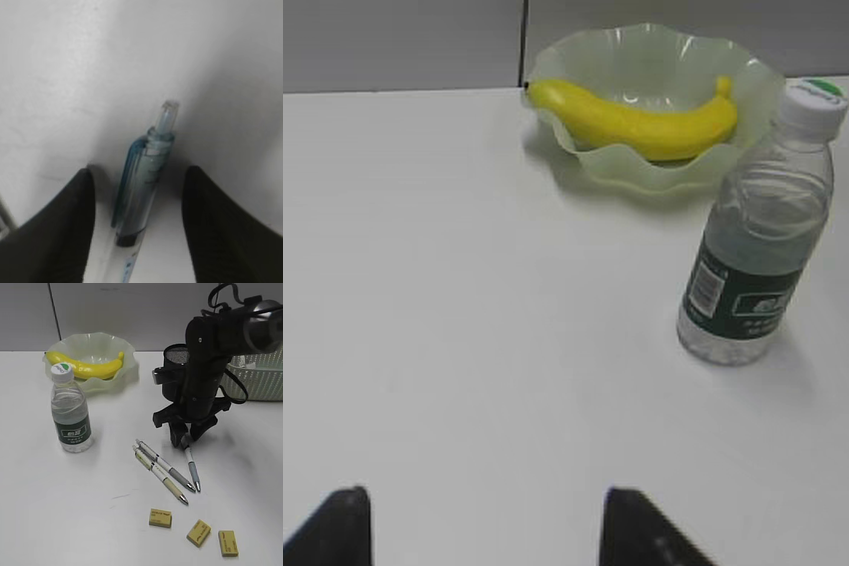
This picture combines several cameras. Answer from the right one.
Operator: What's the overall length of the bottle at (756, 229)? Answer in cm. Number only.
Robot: 17.0
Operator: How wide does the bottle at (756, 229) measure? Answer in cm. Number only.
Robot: 5.6
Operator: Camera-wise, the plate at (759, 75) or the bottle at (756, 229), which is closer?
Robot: bottle
